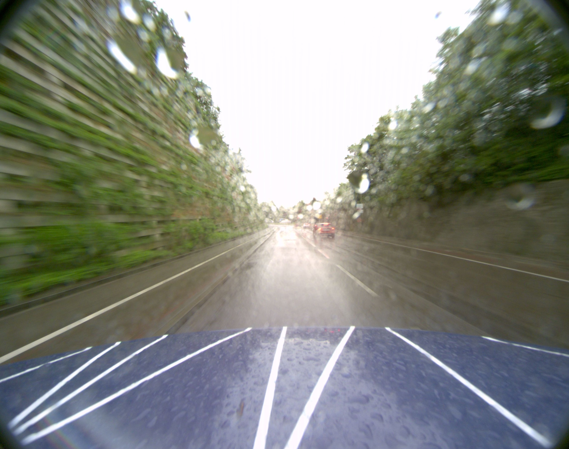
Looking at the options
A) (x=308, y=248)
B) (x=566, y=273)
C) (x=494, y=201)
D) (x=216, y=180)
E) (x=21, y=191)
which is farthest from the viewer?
(x=216, y=180)

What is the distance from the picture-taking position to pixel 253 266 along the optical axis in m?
7.99

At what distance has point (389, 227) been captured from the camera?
17565 millimetres

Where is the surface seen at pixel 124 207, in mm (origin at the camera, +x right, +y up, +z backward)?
(-5739, 687, -7106)

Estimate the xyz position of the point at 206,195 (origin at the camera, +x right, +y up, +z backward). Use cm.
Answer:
(-643, 254, -1615)

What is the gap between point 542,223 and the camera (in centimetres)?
650

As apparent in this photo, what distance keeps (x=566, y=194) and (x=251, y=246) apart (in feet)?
45.3

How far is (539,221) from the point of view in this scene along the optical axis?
6.60 meters

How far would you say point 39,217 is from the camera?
4812 mm

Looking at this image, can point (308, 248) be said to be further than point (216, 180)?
No

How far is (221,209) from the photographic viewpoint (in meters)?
19.0

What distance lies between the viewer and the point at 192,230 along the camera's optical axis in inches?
412

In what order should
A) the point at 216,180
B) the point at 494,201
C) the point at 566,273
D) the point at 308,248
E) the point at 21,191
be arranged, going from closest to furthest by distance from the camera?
the point at 21,191 < the point at 566,273 < the point at 494,201 < the point at 308,248 < the point at 216,180

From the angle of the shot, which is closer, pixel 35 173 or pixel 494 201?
pixel 35 173

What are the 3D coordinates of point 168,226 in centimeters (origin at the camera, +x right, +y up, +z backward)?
(-596, 0, -1015)

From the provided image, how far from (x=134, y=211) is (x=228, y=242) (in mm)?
7753

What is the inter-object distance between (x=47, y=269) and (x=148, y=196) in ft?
18.2

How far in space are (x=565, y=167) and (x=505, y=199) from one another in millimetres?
1685

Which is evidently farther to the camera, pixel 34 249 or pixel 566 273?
pixel 566 273

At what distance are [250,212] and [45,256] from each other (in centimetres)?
3208

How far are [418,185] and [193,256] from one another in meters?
13.5

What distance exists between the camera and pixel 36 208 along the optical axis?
15.9 ft

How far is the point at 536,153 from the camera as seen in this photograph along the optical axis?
694cm
